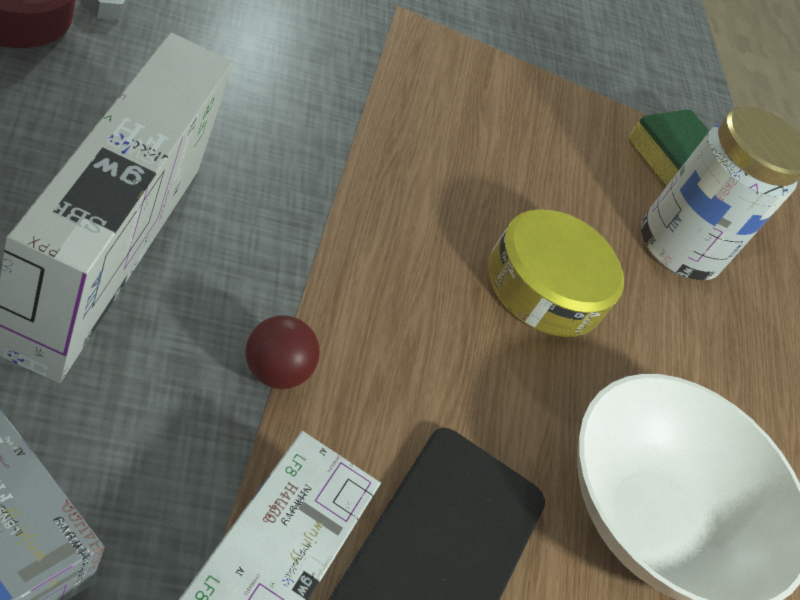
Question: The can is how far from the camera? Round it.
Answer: about 69 cm

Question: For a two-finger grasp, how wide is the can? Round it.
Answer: about 8 cm

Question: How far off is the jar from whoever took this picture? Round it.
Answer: about 73 cm

